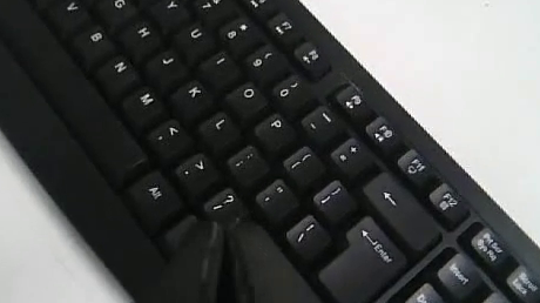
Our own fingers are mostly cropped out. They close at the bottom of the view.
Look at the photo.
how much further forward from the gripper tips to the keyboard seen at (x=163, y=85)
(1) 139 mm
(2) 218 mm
1
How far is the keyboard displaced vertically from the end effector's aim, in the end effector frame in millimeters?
6 mm up.
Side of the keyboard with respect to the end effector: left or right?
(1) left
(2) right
1
